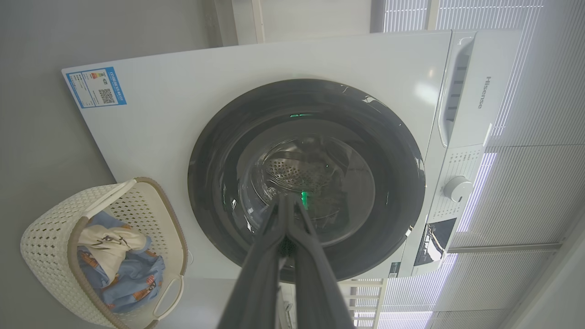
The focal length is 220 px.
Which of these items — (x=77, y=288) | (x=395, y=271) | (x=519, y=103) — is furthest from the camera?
(x=519, y=103)

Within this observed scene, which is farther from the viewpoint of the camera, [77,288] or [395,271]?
[395,271]

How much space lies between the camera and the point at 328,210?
0.54m

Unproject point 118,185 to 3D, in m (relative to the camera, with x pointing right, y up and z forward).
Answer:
(-0.304, -0.047, 0.394)

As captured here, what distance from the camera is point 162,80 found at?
386 mm

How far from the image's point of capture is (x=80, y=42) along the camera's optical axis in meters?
0.45

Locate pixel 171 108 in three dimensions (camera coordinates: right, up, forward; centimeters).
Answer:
(-21.6, 9.2, 40.9)

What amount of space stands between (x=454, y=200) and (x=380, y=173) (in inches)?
6.61

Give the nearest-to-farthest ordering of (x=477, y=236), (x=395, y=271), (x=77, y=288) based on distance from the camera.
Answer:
(x=77, y=288)
(x=395, y=271)
(x=477, y=236)

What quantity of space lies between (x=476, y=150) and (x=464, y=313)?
8.812ft

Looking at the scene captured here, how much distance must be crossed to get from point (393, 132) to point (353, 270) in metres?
0.34

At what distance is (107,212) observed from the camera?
505 millimetres

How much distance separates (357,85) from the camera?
1.219ft

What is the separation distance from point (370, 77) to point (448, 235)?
41.6cm

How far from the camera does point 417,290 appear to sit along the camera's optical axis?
6.624 ft

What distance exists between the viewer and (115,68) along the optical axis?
0.38 m

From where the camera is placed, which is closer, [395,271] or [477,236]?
[395,271]

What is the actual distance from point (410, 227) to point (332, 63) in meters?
0.36

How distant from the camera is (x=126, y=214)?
20.44 inches

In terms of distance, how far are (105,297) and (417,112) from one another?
2.204ft

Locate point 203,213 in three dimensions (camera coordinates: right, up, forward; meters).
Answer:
(-0.183, -0.113, 0.477)

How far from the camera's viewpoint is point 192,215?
539 mm

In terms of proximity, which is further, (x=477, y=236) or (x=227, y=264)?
(x=477, y=236)
